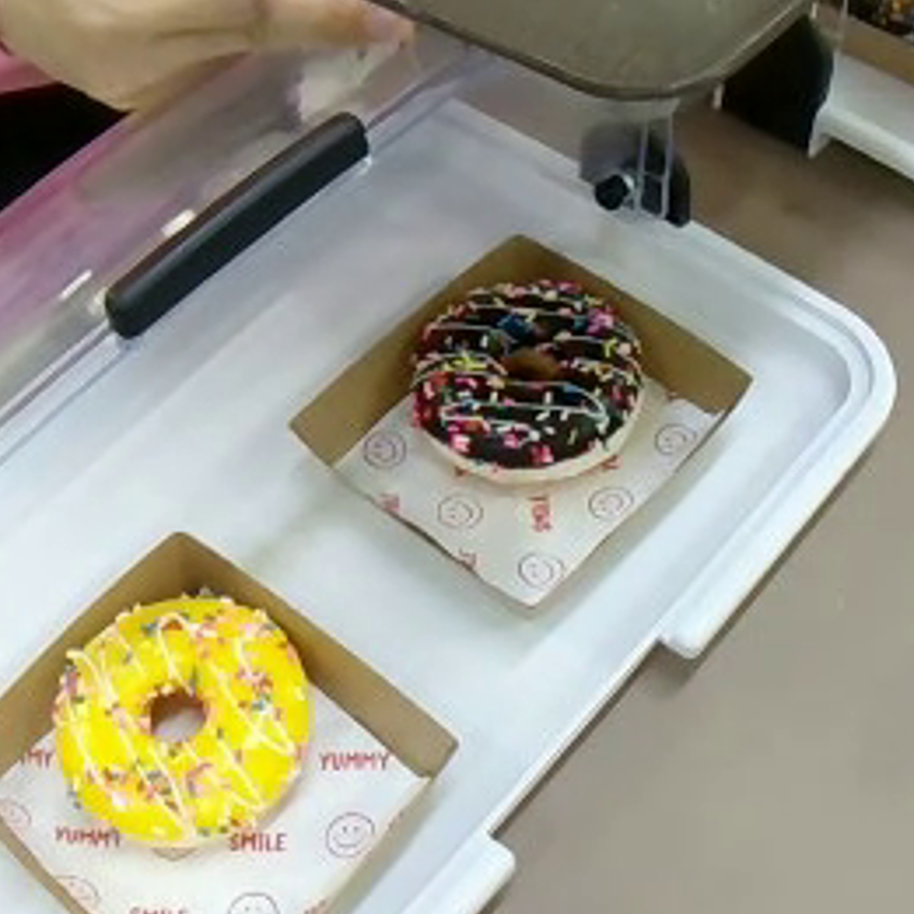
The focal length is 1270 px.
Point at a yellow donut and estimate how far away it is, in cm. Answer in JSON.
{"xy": [211, 656], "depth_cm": 44.3}
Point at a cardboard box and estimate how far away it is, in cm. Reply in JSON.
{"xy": [523, 537], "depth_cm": 50.2}
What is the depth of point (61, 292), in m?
0.32
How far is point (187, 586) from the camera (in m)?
0.48
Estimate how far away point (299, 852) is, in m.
0.44
